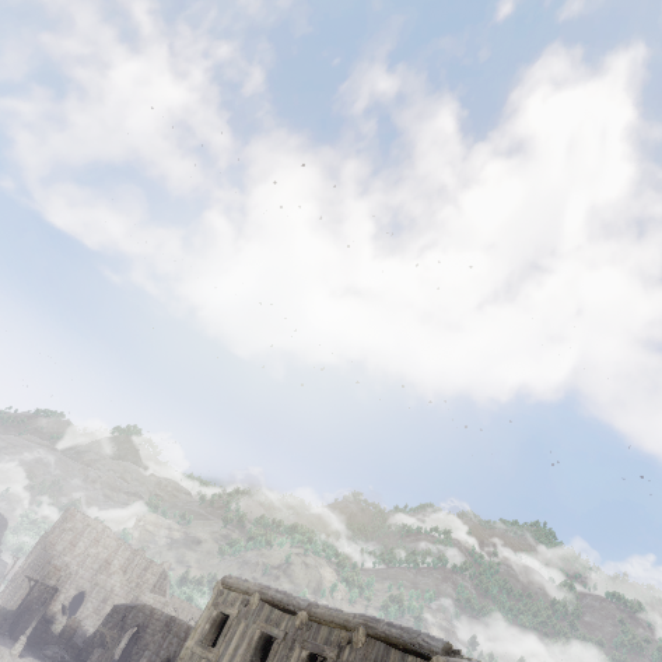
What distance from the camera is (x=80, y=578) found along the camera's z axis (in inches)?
2529

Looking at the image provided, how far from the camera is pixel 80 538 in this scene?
65.6 m

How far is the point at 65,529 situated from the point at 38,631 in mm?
21576

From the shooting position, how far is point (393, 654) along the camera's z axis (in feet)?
34.7

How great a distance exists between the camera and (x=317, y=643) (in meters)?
11.9

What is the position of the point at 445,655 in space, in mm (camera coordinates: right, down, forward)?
(2484, 7060, 9996)

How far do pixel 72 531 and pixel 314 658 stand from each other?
67.7 metres

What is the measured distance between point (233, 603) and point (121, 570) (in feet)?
213

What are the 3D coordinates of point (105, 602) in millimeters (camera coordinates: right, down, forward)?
(-32017, 38841, 65157)

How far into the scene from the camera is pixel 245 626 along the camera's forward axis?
1392 centimetres

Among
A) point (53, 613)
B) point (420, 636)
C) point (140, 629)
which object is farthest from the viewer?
point (53, 613)

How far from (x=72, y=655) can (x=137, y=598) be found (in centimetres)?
2098

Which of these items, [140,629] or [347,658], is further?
[140,629]

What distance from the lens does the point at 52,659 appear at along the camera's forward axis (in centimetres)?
4271

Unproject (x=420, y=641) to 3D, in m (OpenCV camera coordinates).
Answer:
(2.00, 6.98, 10.31)

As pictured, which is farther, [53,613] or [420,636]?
[53,613]

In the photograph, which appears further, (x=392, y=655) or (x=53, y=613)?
(x=53, y=613)

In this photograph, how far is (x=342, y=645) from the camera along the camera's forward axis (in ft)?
37.7

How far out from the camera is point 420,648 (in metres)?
10.2

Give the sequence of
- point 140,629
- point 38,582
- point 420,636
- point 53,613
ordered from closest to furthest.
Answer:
point 420,636 → point 38,582 → point 140,629 → point 53,613

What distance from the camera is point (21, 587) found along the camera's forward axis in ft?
184

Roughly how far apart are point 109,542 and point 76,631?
20.3m

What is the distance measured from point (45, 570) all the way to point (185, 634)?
32.3 meters
